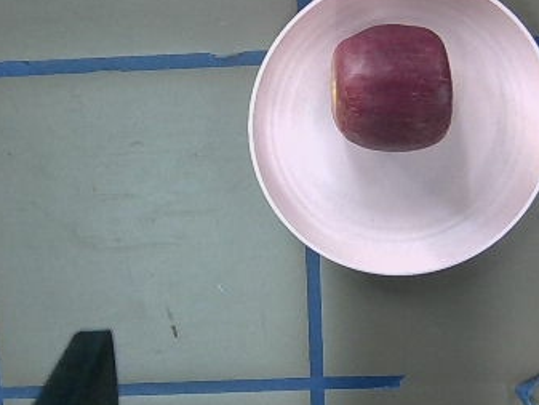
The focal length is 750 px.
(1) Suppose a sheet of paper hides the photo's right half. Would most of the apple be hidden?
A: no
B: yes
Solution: B
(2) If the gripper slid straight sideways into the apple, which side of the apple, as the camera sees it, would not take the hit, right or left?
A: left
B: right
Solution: B
